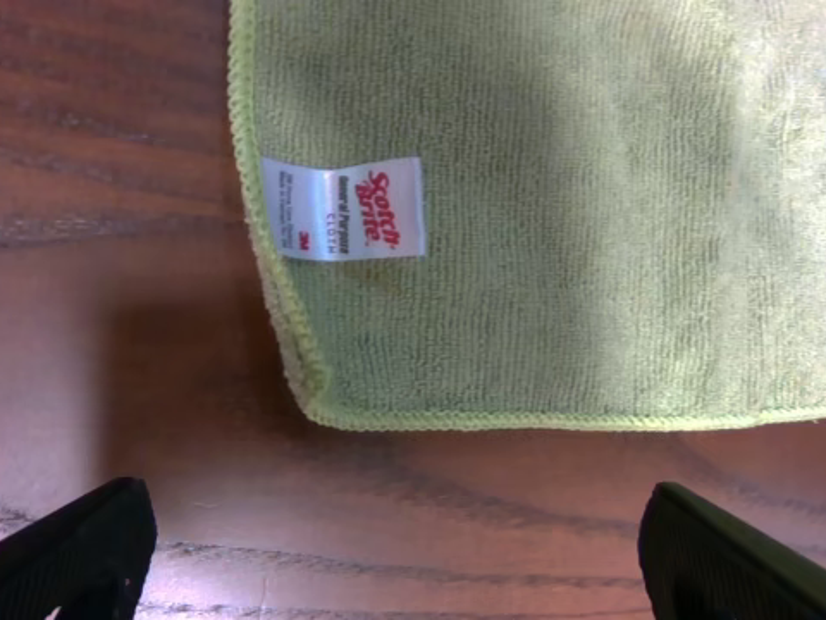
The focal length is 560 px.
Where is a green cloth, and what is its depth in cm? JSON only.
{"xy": [671, 281], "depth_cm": 15.1}
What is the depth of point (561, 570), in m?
0.147
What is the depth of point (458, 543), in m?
0.139
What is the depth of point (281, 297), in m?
0.115
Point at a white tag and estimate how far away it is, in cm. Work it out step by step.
Location: (343, 212)
Edge pixels: (343, 169), (343, 259)
Size in pixels = 259 - 169 = 90 px
Physical size ≈ 2.0 cm
Distance = focal length · physical size / size in pixels = 560 · 2.0 / 90 = 12.4 cm
